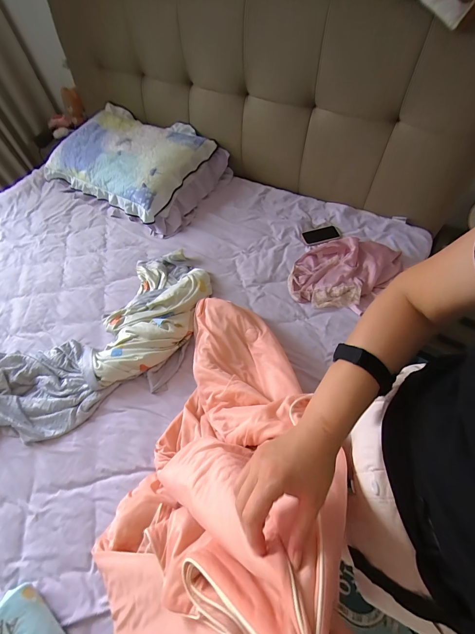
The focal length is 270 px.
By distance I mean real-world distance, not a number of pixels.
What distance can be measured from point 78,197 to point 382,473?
1566mm

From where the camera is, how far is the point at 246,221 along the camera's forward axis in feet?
3.920

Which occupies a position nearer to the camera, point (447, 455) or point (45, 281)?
point (447, 455)

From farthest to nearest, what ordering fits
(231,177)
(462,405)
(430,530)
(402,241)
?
(231,177), (402,241), (430,530), (462,405)

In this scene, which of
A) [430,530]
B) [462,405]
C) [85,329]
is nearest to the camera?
[462,405]

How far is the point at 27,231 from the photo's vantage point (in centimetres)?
126.4

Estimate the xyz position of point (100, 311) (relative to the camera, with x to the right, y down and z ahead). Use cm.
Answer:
(-50.6, -2.1, 101.6)

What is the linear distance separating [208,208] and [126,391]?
2.786 feet

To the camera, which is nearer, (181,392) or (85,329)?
(181,392)

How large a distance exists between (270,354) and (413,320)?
0.465 meters

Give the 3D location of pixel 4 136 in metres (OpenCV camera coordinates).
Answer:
(-1.493, -1.156, 1.763)

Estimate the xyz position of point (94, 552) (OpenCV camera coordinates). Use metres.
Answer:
(-0.311, 0.511, 0.597)

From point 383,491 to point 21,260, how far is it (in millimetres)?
1457

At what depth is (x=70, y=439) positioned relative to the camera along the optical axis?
782mm

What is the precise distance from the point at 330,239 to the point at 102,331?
3.071 feet

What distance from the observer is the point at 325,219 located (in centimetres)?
119.4

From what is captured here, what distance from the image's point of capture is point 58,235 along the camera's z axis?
1.217 metres

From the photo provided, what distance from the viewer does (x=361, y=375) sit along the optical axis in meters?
0.319

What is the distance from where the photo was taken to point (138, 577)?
0.521m

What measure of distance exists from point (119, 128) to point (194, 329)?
3.587ft

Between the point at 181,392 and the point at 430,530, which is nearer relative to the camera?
the point at 430,530

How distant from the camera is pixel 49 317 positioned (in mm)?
1022

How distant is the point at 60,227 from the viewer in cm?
124.8
